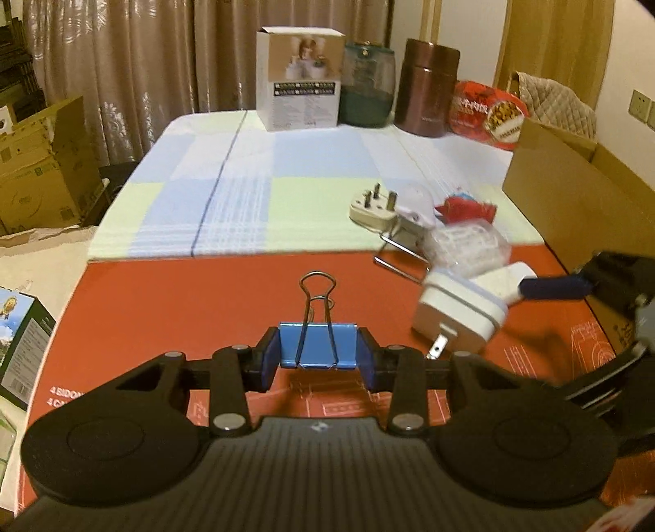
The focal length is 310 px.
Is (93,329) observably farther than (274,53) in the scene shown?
No

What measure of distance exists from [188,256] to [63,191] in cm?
83.2

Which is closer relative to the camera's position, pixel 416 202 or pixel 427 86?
pixel 416 202

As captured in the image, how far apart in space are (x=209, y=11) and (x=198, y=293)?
1286 mm

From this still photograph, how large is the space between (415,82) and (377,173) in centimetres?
24.8

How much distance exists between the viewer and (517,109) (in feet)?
1.655

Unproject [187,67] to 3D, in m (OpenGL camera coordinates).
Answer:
(-0.593, 0.862, -1.080)

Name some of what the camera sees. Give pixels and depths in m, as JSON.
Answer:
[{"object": "red mat", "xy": [184, 303], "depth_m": 0.235}, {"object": "white carton", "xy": [301, 96], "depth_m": 0.473}]

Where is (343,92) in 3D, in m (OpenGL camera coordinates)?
(0.044, 0.306, -0.502)

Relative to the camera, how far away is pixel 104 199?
3.213ft

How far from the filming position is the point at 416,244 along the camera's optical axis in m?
0.302

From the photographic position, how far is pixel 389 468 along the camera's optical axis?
0.047 m

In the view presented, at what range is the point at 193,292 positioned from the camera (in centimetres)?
24.5

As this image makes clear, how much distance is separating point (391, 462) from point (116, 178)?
161.3 centimetres

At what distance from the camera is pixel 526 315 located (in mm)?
244

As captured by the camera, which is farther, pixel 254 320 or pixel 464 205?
pixel 464 205

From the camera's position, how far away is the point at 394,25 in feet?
3.403

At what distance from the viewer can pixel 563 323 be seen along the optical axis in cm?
23.4
